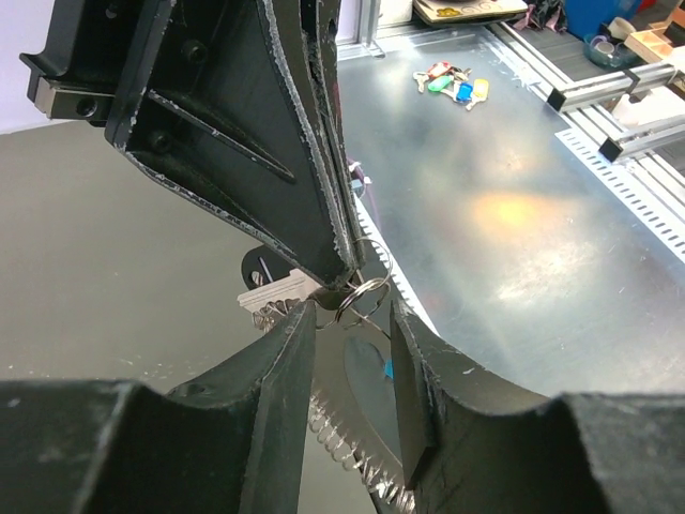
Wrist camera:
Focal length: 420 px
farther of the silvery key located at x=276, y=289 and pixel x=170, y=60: the silvery key located at x=276, y=289
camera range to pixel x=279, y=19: 4 inches
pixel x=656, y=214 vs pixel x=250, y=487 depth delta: 20 inches
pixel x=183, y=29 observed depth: 4 inches
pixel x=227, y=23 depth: 5 inches
